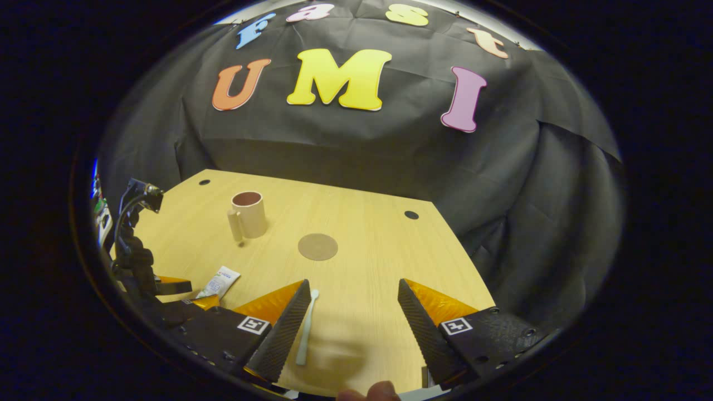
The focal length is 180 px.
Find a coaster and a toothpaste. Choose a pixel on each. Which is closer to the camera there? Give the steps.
Coaster: pixel (317, 246), depth ≈ 39.6 cm
Toothpaste: pixel (219, 282), depth ≈ 23.2 cm
Compare the depths: 23.2 < 39.6
Closer to the camera: toothpaste
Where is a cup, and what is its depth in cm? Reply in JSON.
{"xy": [248, 214], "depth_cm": 33.4}
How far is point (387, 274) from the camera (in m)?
0.351
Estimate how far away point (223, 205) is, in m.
0.448
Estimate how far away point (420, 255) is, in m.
0.415
